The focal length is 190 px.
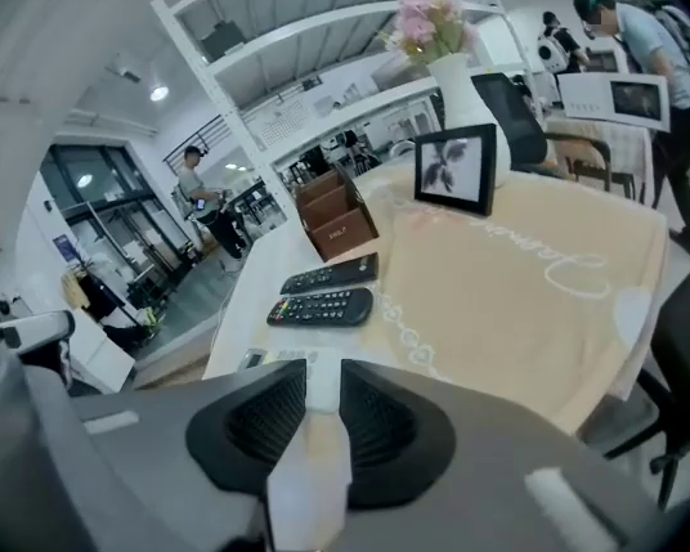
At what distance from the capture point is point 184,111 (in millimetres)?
3208

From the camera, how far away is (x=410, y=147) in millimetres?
1375

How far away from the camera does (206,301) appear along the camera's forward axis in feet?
6.294

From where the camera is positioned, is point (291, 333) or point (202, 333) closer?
point (291, 333)

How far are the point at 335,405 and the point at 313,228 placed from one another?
248 millimetres

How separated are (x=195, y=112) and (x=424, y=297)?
6811 millimetres

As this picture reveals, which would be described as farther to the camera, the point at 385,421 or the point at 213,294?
the point at 213,294

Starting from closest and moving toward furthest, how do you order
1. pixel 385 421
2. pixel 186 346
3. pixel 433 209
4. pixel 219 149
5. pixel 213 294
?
pixel 385 421, pixel 433 209, pixel 186 346, pixel 213 294, pixel 219 149

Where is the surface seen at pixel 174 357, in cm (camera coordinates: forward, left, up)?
(144.4, 165.1, -83.5)

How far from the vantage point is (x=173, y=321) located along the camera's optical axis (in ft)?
6.544

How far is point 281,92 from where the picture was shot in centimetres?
89.0

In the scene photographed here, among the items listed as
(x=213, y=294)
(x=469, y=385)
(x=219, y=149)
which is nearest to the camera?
(x=469, y=385)

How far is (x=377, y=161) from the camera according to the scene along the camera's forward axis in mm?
1951

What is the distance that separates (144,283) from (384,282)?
14.245 feet

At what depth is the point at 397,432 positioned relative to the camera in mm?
64

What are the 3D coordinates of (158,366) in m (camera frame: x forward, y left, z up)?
(1.449, 1.934, -1.003)

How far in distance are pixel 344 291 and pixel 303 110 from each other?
3.520 ft

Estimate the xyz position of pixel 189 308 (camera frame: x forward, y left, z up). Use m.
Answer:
(2.022, 1.941, -0.436)

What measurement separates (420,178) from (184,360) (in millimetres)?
2068

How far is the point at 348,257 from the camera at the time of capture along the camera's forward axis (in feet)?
1.004

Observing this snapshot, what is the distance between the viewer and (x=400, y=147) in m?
1.379

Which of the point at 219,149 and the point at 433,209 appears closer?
the point at 433,209

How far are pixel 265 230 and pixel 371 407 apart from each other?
2628mm
